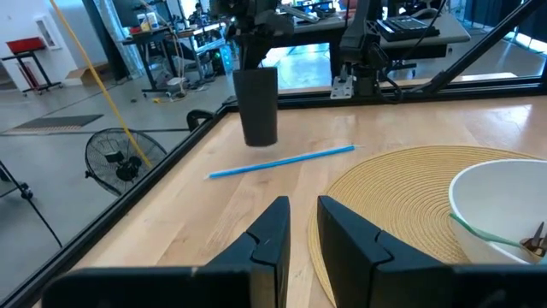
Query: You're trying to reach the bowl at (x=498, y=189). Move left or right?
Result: Right.
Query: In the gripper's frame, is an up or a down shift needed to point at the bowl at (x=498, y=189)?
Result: Down.
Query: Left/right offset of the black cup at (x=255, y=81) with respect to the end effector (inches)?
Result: 1.8 in to the left.
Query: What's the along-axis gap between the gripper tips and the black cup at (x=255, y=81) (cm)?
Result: Approximately 36.3 cm.
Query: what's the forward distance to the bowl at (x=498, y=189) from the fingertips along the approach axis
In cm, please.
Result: Approximately 16.0 cm.
